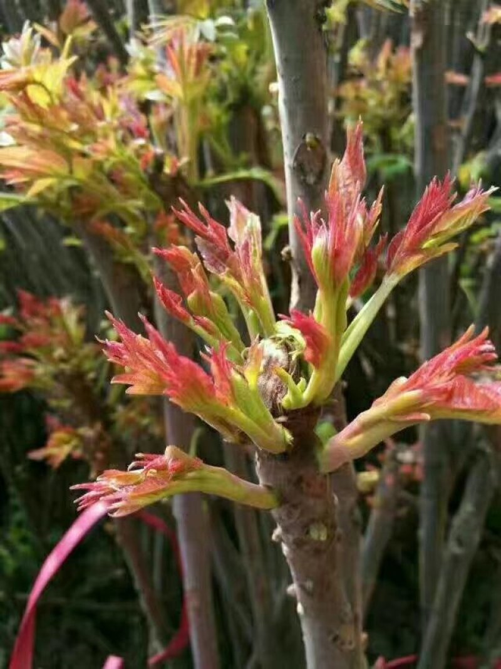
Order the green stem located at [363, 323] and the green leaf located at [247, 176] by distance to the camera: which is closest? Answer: The green stem, it seems.
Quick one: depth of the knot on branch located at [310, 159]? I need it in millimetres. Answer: That's 551 millimetres.
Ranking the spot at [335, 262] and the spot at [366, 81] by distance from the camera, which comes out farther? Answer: I'd go with the spot at [366, 81].
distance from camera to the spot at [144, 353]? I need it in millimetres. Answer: Maybe 441 millimetres.
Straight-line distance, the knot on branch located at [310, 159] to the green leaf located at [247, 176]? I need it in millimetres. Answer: About 140 millimetres.
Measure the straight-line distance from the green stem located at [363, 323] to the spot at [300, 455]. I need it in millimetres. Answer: I'd say 60 millimetres.
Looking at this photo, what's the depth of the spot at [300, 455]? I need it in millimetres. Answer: Roughly 476 millimetres.
